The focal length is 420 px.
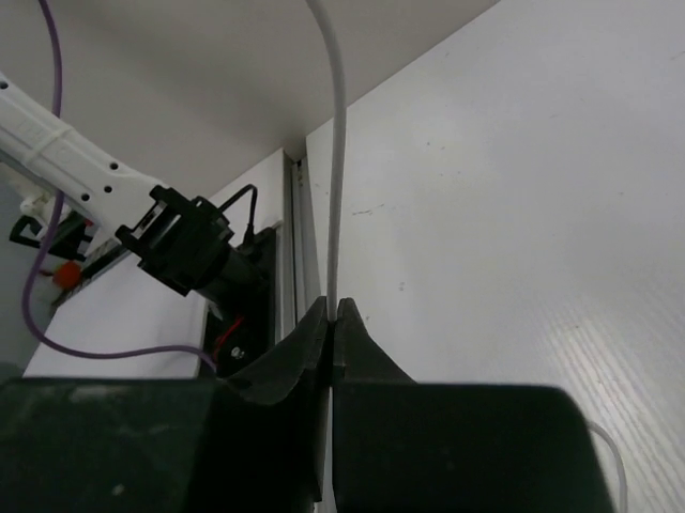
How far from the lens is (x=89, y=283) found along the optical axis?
84.9 centimetres

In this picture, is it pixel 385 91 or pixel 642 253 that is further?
pixel 385 91

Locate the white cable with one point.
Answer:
[337, 160]

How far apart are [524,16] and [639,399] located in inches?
18.92

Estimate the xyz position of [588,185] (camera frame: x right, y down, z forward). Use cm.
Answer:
(18.1, -5.2, 31.9)

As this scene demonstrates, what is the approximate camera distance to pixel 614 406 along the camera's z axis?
0.736ft

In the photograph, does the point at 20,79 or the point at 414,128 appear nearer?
the point at 414,128

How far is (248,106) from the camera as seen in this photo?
0.63 meters

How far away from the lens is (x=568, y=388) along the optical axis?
0.796ft

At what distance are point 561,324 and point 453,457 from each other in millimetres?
272

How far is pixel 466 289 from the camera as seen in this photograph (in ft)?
1.07

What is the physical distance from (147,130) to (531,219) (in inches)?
22.38

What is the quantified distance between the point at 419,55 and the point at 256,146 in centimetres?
28.6

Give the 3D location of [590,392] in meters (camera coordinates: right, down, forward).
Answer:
(0.135, 0.079, 0.235)

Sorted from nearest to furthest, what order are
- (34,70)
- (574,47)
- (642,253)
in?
(642,253), (574,47), (34,70)

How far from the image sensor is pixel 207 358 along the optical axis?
46.2cm

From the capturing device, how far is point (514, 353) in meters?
0.27

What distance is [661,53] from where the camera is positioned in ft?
1.17
